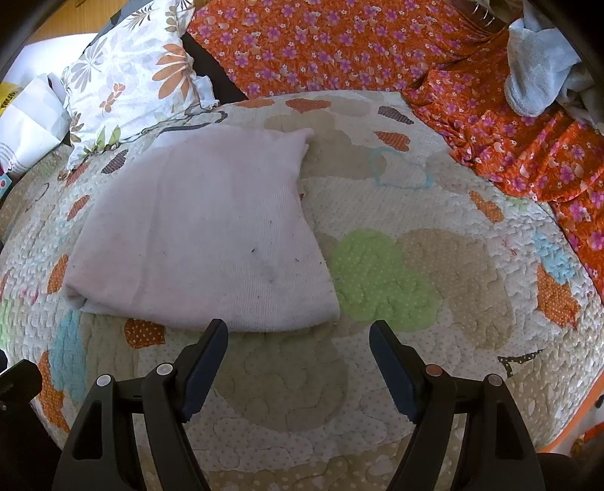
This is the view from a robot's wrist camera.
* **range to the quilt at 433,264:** 171 mm
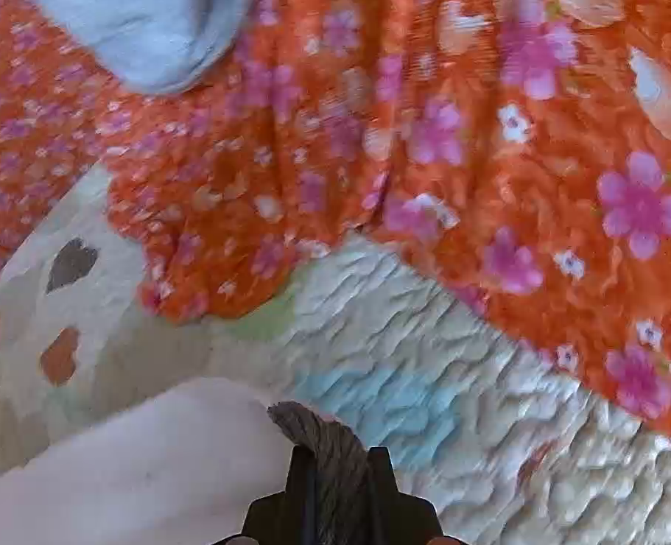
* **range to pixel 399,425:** 205 mm
